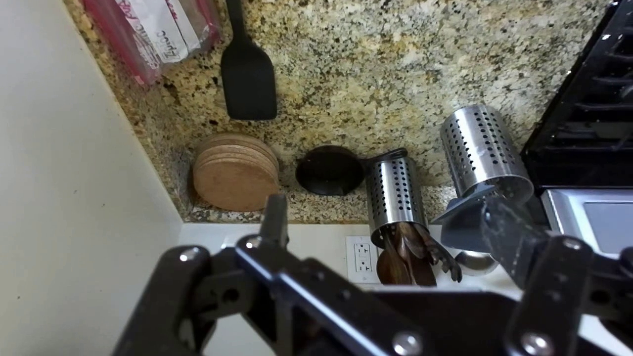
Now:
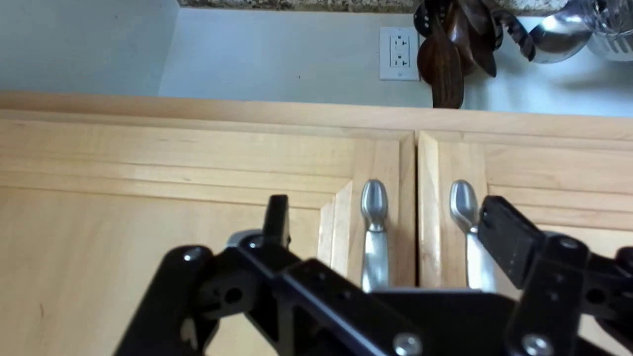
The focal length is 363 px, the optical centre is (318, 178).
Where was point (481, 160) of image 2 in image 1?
out of view
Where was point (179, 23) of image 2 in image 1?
[181, 237]
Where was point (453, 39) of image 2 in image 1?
[402, 255]
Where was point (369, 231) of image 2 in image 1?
out of view
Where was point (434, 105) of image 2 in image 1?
hidden
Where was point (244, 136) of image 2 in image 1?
out of view
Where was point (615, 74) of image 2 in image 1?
hidden
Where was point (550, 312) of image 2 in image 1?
on the gripper
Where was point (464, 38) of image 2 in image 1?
[409, 260]
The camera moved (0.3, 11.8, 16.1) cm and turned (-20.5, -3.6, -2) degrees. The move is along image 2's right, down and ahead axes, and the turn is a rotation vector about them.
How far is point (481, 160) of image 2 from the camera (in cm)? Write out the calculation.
Match in image 1: out of view, so can't triangulate
Depth by eye ≈ 22.8 cm
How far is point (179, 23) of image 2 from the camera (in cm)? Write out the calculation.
Match in image 1: (181, 237)
Lens distortion: small
Without the rotation = (181, 237) rotated by (20.5, 3.6, 2) degrees = (206, 101)
Disparity in y = 101 - 23 = 78 px
Pixels from centre = 101 - 178 = -77 px
Depth = (focal length × move down - pixels from centre × move ahead) / disparity = (363 × 11.8 - (-77) × 16.1) / 78 = (4283.4 - (-1239.7)) / 78 = 5523.1 / 78 = 70.8 cm
